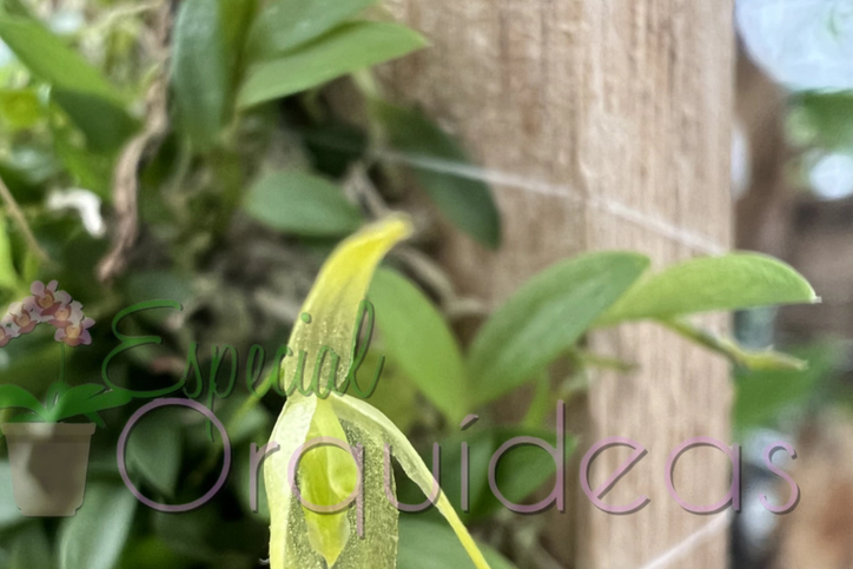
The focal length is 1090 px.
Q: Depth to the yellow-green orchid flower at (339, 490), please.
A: 5.9cm
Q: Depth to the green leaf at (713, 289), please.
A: 9.0cm
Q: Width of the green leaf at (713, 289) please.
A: 0.4cm
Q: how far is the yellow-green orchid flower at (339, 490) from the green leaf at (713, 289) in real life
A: 4.5cm
